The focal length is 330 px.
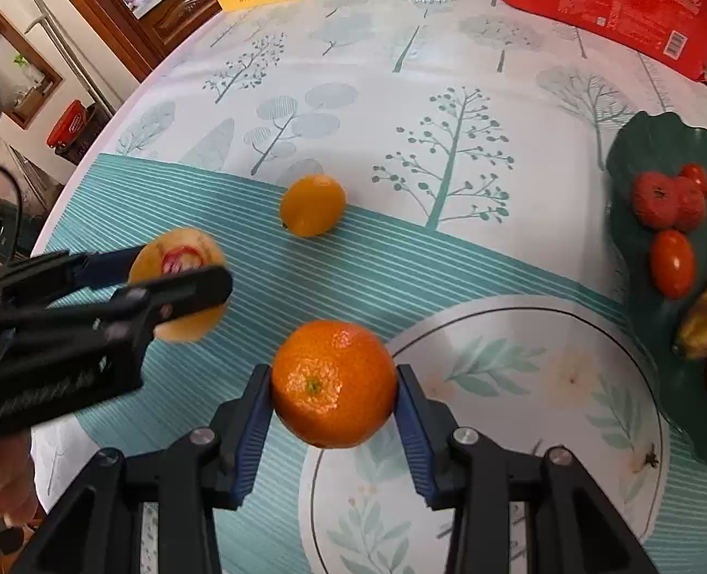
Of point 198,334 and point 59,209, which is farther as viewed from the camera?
point 59,209

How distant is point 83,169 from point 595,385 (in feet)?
1.770

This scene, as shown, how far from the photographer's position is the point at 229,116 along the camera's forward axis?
248 mm

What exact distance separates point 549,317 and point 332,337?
0.366 feet

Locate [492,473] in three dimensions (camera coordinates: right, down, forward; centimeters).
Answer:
(3.3, 4.3, 6.3)

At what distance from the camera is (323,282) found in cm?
17.6

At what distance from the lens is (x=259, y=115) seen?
0.238 metres

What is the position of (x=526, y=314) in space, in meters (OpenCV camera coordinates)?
(0.086, 0.014, 0.148)

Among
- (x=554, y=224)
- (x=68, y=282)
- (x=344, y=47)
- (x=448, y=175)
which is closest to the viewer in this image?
(x=68, y=282)

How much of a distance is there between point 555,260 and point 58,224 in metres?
0.484

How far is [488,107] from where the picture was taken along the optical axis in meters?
0.195

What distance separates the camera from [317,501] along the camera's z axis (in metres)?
0.138

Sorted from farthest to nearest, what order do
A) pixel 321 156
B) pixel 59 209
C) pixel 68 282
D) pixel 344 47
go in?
pixel 59 209 > pixel 344 47 > pixel 321 156 > pixel 68 282

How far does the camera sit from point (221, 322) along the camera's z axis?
181 millimetres

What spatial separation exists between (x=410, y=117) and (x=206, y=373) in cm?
21.0

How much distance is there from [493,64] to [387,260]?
0.199 metres

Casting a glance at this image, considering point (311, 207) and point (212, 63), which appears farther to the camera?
point (212, 63)

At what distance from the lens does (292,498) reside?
140mm

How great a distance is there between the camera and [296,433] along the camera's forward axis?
0.343 feet

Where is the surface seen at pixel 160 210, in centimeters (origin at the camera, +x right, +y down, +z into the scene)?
(-15.3, -6.2, 22.7)

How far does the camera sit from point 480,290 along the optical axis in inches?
6.19

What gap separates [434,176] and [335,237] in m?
0.069
